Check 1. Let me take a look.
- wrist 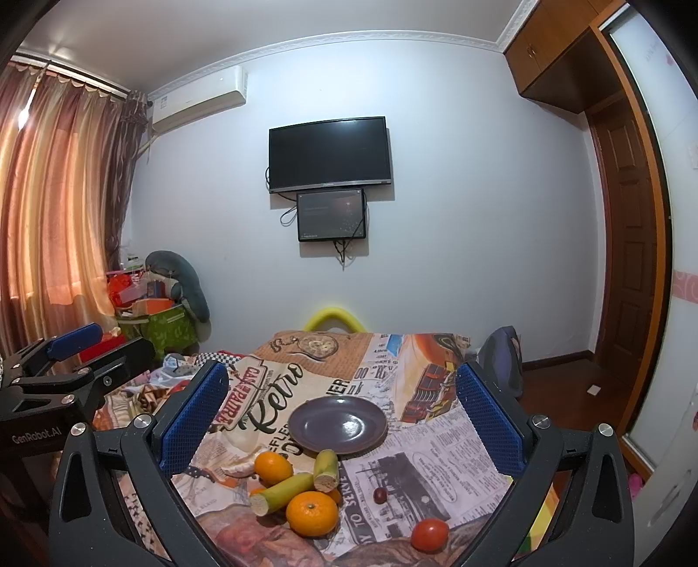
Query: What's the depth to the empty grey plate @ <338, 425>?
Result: 19.5 inches
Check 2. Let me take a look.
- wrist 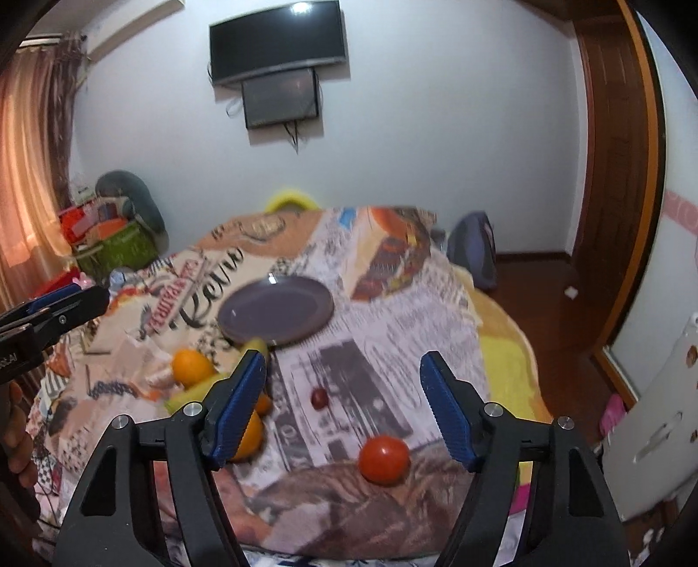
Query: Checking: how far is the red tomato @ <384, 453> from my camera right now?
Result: 7.9 inches
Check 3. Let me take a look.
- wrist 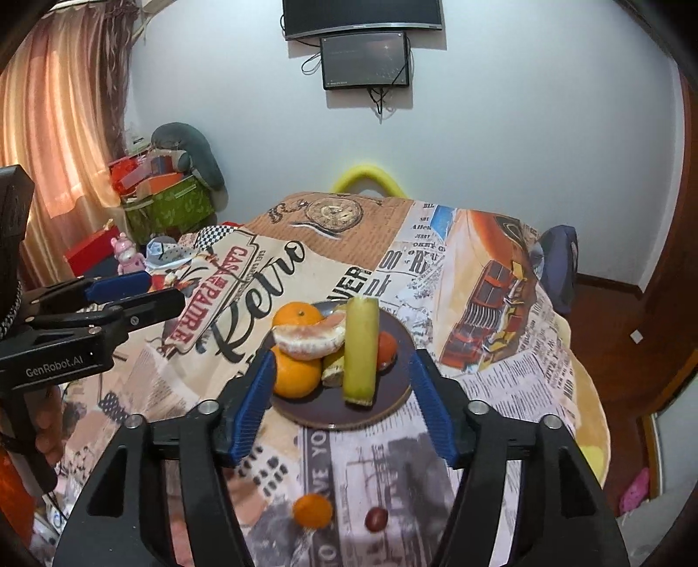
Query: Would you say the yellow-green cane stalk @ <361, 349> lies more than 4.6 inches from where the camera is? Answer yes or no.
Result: Yes
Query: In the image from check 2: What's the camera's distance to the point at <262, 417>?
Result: 10.7 inches
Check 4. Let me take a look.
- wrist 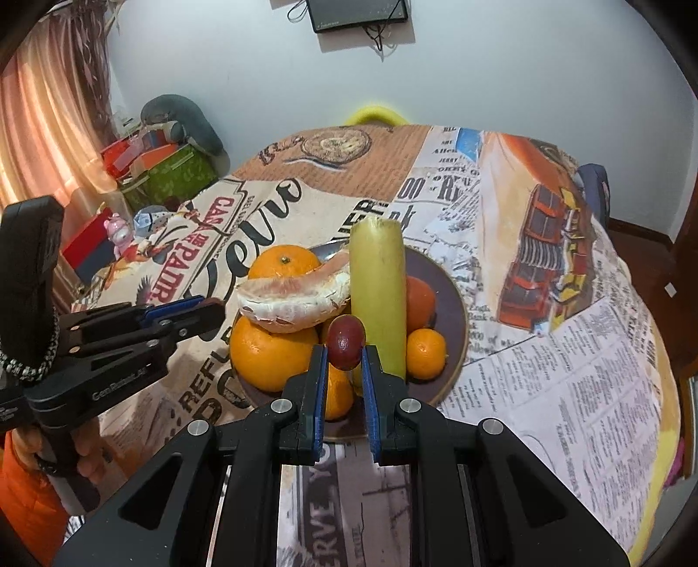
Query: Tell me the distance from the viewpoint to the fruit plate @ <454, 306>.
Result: 7.9 inches
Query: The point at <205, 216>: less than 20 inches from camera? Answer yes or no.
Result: Yes
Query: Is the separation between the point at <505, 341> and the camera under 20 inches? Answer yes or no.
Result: Yes
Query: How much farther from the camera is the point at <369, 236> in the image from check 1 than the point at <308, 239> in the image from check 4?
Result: 48.7 inches
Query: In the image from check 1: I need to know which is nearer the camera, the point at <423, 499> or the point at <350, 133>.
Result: The point at <423, 499>
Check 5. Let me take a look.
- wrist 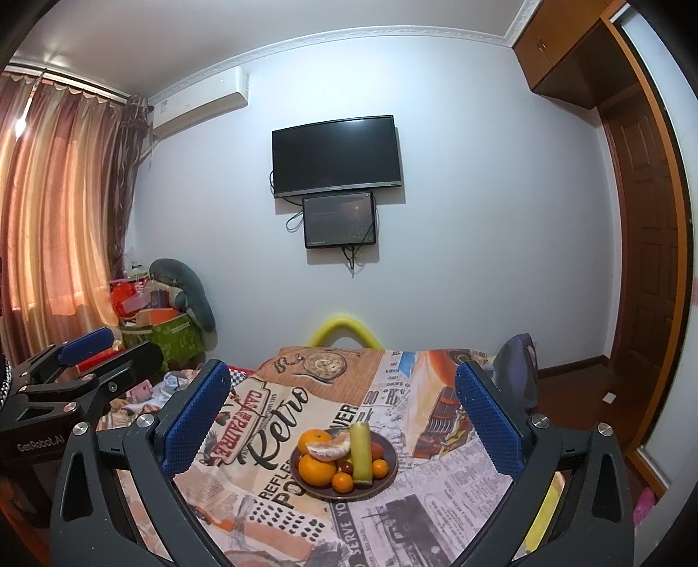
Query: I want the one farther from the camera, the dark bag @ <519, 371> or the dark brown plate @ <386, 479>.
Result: The dark bag
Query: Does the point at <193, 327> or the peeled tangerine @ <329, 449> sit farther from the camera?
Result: The point at <193, 327>
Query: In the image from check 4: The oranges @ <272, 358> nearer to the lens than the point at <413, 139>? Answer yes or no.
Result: Yes
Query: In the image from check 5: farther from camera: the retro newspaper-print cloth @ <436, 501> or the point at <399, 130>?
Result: The point at <399, 130>
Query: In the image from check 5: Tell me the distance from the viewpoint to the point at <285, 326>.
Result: 64.6 inches
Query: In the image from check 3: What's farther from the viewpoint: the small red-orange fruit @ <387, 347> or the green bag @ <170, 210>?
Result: The green bag
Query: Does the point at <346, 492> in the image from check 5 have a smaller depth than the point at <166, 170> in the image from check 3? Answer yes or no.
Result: Yes
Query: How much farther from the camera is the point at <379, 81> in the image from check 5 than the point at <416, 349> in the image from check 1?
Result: 21.1 inches
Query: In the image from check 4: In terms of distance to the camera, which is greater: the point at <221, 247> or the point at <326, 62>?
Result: The point at <326, 62>
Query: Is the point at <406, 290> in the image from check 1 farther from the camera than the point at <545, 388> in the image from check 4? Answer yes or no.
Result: Yes
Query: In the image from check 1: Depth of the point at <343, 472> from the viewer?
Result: 14.3 inches
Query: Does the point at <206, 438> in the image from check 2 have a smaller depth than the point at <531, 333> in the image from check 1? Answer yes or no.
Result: Yes
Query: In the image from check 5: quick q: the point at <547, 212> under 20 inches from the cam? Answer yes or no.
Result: No
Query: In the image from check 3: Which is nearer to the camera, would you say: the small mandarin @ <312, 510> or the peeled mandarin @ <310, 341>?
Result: The small mandarin
